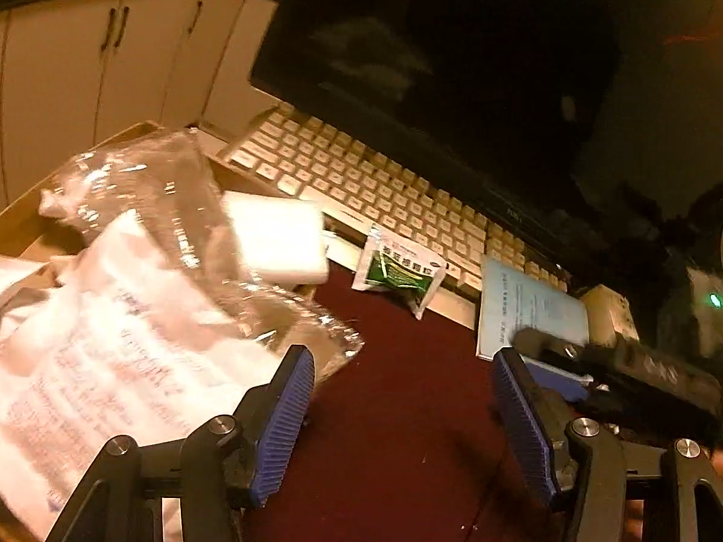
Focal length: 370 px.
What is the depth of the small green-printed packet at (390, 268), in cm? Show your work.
Physical size ≈ 7.8 cm
Edges: (361, 254), (436, 290)
Size in the image = sqrt((436 - 361)^2 + (290 - 254)^2) = 83 px
Distance from the camera = focal length * physical size / size in the image = 370 * 7.8 / 83 = 34.8 cm
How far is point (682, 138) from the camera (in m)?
0.342
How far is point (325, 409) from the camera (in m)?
0.227
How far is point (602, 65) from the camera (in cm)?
31.3
